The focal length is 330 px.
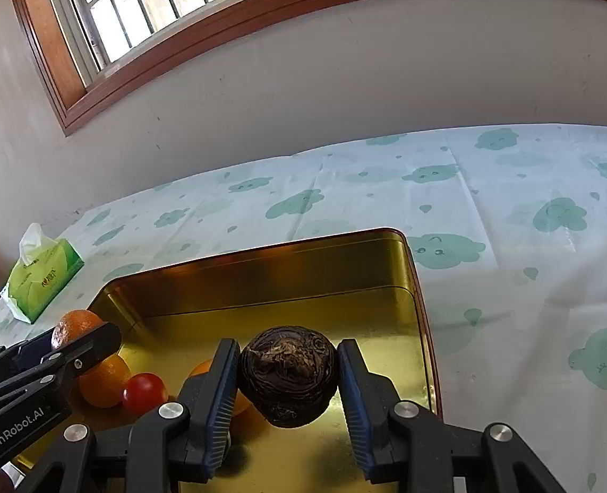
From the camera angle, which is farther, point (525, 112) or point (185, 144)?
point (185, 144)

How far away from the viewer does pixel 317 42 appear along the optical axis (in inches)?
19.11

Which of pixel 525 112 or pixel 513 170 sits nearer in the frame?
pixel 513 170

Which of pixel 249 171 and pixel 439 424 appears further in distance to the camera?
pixel 249 171

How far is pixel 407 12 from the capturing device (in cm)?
41.1

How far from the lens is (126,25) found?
2.365ft

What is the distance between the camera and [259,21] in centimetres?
47.5

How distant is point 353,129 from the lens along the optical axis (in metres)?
0.567

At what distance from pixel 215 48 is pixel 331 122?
0.270 metres

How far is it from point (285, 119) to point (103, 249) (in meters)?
0.400

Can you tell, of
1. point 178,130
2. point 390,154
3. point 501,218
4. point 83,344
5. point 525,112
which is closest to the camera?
point 83,344

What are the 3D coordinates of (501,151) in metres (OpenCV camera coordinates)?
(0.239, -0.117, 0.330)

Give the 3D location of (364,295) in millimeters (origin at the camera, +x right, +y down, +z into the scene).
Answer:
(41, 32, 214)

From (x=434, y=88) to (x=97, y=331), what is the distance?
567 millimetres

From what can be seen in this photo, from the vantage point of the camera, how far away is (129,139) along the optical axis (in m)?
0.710

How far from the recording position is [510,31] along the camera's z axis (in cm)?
36.8

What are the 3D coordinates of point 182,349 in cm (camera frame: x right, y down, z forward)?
(-8.9, 7.6, 22.1)

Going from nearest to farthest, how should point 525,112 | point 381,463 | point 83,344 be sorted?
point 381,463 < point 83,344 < point 525,112

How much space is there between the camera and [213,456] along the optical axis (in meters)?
0.066

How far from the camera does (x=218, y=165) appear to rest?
2.272ft

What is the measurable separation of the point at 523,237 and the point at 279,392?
0.712ft

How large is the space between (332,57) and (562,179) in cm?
41.2

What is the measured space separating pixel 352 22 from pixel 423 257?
1.442ft
